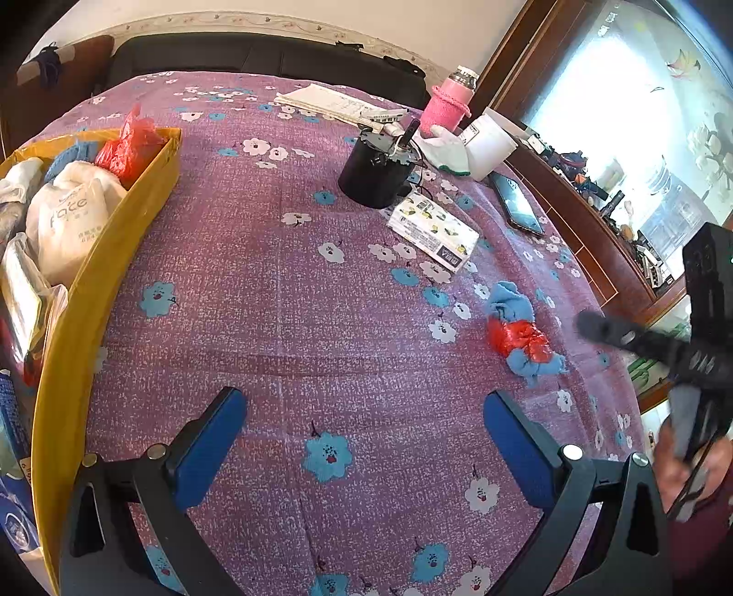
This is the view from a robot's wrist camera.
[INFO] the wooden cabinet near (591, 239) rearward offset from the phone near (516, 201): 30.5 centimeters.
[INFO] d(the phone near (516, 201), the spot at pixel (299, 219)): 39.6 centimeters.
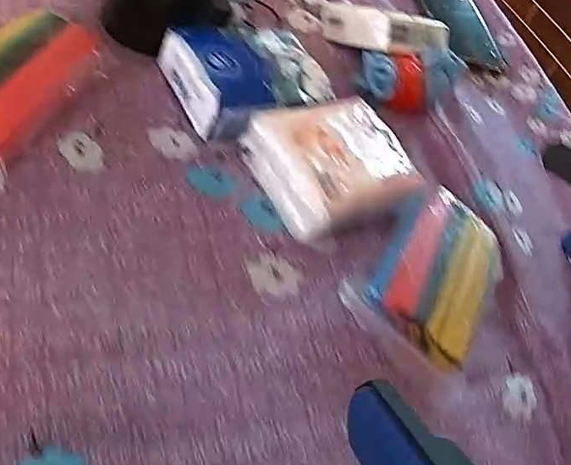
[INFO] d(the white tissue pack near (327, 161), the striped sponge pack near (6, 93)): 13.3 centimeters.
